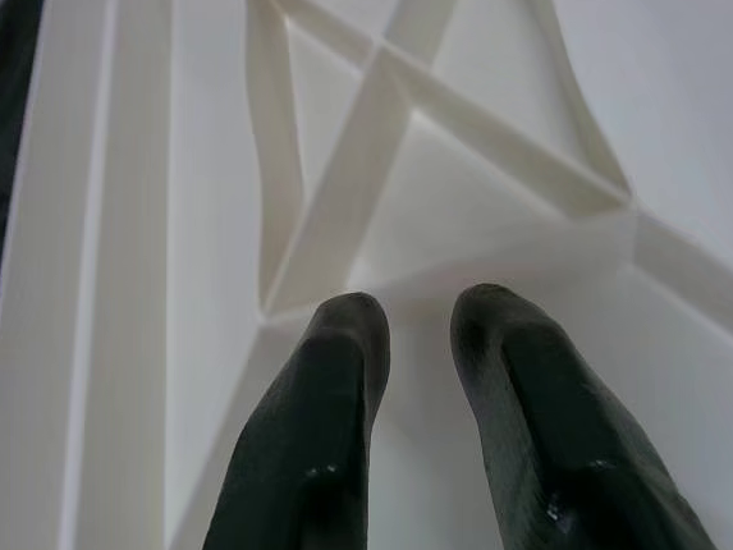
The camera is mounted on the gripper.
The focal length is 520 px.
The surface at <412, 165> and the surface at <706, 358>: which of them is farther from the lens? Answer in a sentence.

Between the surface at <412, 165> and the surface at <706, 358>, the object deeper in the scene is the surface at <412, 165>.

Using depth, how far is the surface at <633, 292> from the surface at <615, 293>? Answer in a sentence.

From the surface at <633, 292> to the surface at <615, 293> it is 0.4cm.

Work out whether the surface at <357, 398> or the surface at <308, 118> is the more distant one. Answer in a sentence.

From the camera's viewpoint, the farther of the surface at <357, 398> and the surface at <308, 118> is the surface at <308, 118>.

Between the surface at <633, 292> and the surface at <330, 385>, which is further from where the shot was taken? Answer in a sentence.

Seen from the camera, of the surface at <330, 385> and the surface at <633, 292> the further one is the surface at <633, 292>.

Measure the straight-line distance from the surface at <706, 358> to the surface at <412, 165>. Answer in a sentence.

Measured point to point, the surface at <706, 358> and the surface at <412, 165> are 8.8cm apart.

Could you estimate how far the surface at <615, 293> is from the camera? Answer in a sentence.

In this image, the depth of the surface at <615, 293> is roughly 11.5cm.

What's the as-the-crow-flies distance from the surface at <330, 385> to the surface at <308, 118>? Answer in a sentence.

The estimated distance from the surface at <308, 118> to the surface at <330, 385> is 12.4cm.

